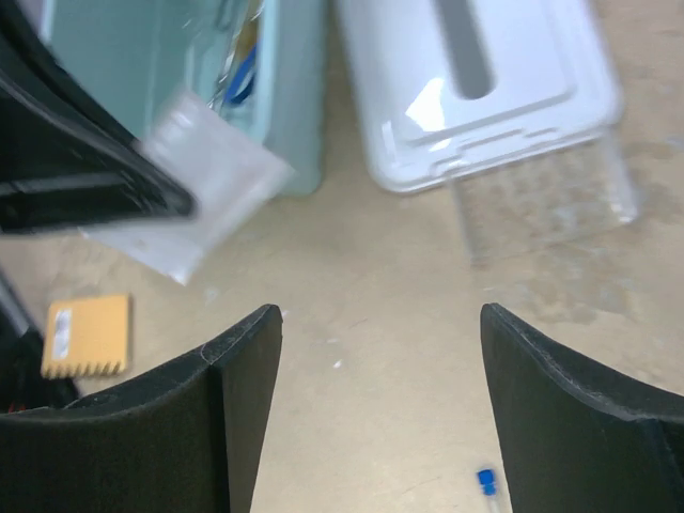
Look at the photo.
Suppose the white lid slid a tiny bit left within the picture. Would its on-screen distance from the white packet at (233,175) grow?
no
With image x growing to the right, if the target is the white lid and the gripper is at the white packet at (233,175), is the error (target x minus gripper x) positive or negative?
positive
With only the camera's flash as light, would the white lid receive more flash light than the white packet at (233,175)?
no
If someone denied that the white lid is nearer the camera than the white packet at (233,175), would they be right or wrong?
right
